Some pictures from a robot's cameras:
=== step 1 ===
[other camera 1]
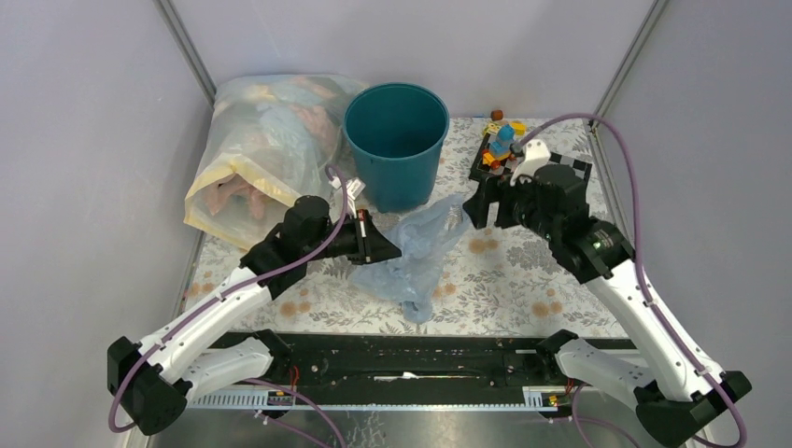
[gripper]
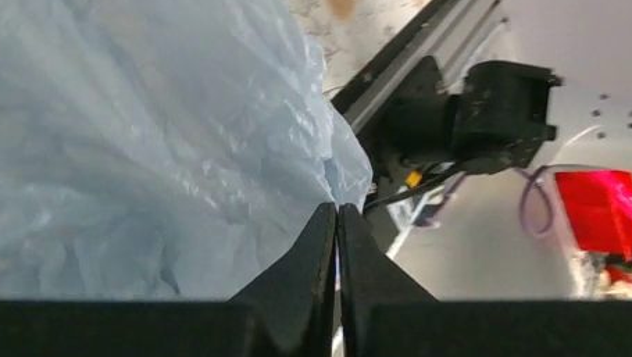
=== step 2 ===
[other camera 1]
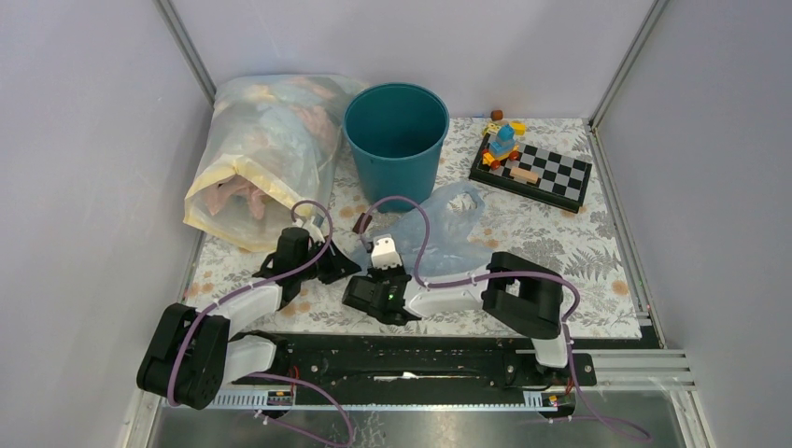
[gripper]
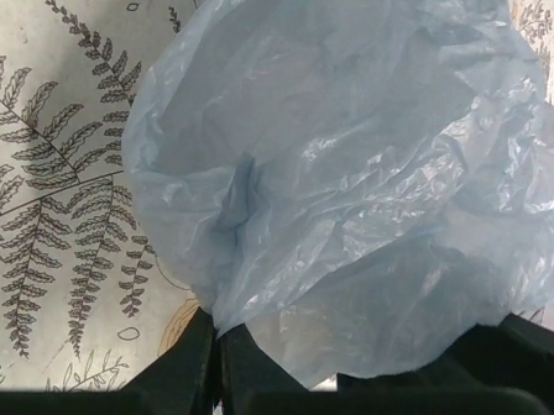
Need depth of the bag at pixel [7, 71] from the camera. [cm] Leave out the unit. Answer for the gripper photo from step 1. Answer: 28.4
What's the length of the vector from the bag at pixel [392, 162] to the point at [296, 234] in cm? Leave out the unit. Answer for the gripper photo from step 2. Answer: 4.2
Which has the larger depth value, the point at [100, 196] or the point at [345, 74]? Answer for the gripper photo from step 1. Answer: point at [345, 74]
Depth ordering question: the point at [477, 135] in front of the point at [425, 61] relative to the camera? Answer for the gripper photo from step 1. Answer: Yes.
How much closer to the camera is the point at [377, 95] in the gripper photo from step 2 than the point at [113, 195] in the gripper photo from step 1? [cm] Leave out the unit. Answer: 12.8
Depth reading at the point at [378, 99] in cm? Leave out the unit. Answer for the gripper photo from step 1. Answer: 54.6
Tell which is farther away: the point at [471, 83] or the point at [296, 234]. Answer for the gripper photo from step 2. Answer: point at [471, 83]
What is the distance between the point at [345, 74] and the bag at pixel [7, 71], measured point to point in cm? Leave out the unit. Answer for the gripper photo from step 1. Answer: 29.8
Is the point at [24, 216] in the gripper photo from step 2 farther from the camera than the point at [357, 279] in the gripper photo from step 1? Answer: Yes.
